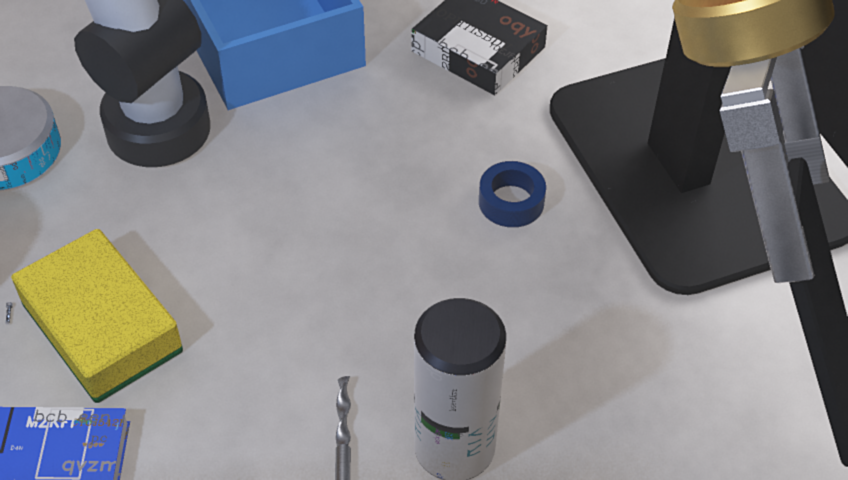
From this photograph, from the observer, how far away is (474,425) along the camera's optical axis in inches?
29.62

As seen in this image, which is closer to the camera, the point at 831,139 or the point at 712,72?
the point at 831,139

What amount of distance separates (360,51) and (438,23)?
6.9 cm

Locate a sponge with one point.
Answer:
(98, 314)

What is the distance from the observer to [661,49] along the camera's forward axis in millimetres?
1062

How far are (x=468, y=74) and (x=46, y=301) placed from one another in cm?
38.4

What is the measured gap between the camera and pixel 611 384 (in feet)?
2.80

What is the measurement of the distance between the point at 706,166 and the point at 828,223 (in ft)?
0.33

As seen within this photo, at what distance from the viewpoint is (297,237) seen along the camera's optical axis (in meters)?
0.93

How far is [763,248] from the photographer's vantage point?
3.005 ft

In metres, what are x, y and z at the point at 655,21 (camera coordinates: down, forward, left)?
(-0.188, 1.083, -0.199)

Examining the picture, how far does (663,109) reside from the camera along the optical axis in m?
0.94

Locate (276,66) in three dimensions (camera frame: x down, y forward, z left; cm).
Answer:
(-13.8, 100.2, 11.7)

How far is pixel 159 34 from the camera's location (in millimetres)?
900

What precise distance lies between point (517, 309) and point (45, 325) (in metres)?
0.32

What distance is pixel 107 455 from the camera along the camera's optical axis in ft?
2.62

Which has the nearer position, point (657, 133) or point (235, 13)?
point (657, 133)

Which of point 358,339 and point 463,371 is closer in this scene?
point 463,371
